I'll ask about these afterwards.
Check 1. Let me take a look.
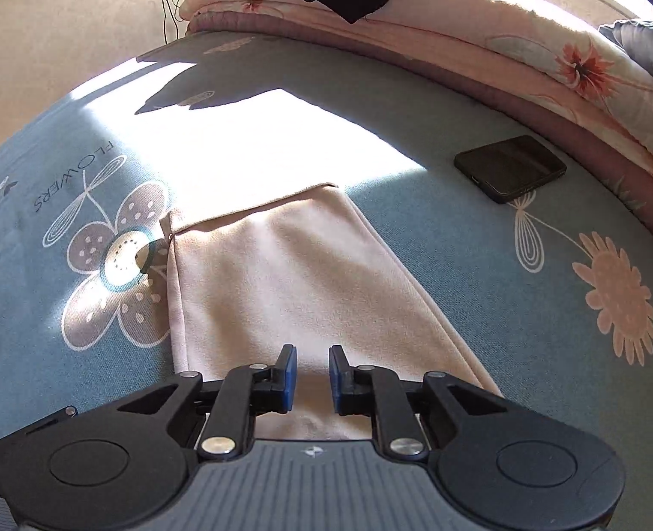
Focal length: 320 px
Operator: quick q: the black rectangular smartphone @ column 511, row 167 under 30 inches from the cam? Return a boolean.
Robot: True
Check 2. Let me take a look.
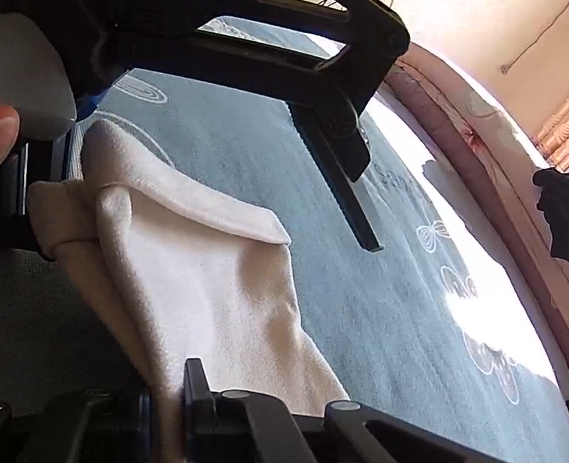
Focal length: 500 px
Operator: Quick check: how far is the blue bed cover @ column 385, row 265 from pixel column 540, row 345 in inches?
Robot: 17.9 inches.
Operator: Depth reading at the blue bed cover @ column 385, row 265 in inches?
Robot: 17.1 inches.
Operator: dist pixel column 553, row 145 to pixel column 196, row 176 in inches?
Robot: 96.0 inches.
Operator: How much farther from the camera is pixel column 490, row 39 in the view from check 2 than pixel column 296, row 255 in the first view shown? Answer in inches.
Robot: 73.7 inches.
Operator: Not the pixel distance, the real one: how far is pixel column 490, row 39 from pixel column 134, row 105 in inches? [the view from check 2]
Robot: 88.0 inches.
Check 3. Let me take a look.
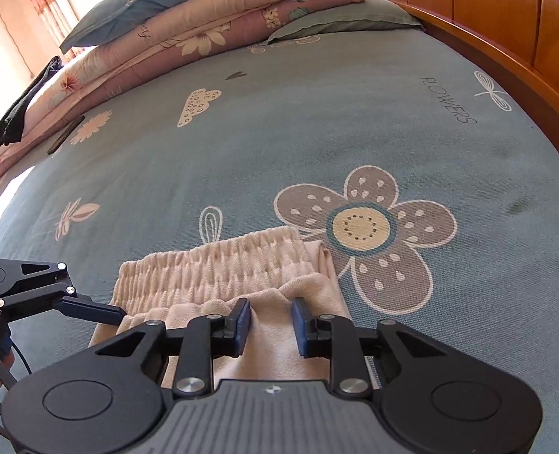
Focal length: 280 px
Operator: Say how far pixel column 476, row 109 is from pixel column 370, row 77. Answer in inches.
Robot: 6.5 inches.
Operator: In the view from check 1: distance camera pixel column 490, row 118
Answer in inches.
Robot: 14.8 inches.
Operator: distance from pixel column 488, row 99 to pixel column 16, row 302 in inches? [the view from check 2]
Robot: 44.7 inches.
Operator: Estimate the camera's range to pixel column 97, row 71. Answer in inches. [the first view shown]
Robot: 35.9 inches.
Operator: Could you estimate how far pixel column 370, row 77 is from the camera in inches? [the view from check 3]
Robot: 14.2 inches.
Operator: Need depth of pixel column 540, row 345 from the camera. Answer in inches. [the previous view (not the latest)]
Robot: 28.1 inches.
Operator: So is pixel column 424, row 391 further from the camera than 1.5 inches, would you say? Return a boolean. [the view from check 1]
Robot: True
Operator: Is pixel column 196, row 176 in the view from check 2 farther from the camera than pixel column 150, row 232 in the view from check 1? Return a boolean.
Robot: True
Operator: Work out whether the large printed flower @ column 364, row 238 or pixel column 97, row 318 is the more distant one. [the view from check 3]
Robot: The large printed flower @ column 364, row 238.
